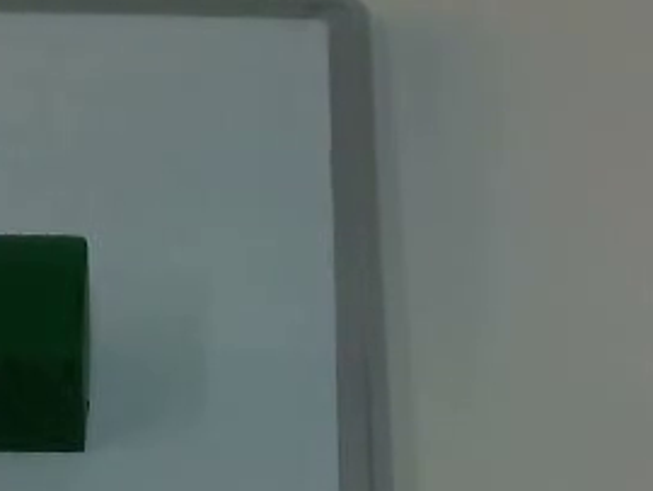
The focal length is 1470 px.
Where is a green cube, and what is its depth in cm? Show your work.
Location: (8, 296)
Edges: (3, 235), (3, 451)
Apparent span = 451 − 235 = 216 px
Physical span ≈ 6.8 cm
Distance from the camera = focal length × physical span / apparent span = 1470 × 6.8 / 216 = 46.3 cm
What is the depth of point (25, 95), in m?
0.59
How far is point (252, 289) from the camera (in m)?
0.52
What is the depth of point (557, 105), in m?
0.58
